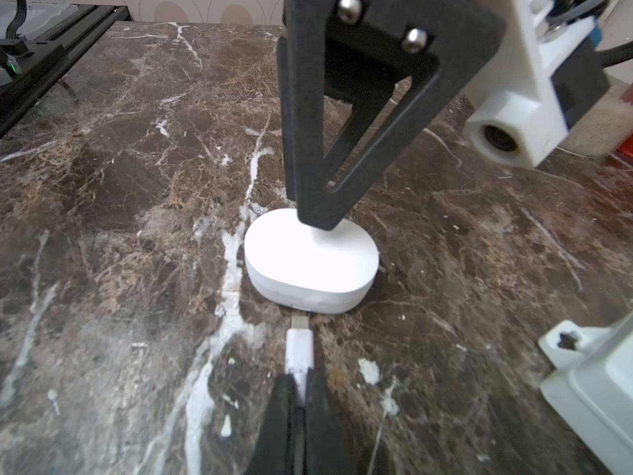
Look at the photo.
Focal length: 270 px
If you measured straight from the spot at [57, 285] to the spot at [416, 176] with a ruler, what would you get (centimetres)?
22.2
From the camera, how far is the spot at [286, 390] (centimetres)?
8.2
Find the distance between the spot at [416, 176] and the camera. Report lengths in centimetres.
20.2
